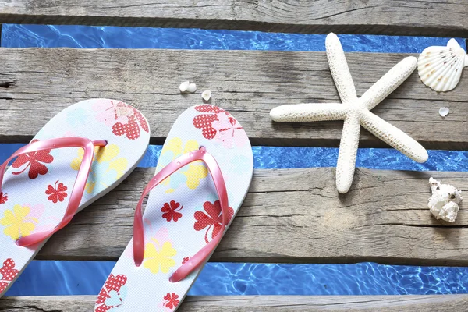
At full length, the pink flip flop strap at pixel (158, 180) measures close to 12.7 centimetres.
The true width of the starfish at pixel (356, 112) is 14.9 centimetres.
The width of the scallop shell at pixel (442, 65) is 4.7 centimetres.
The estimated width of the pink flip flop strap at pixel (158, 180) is 8.2 centimetres.
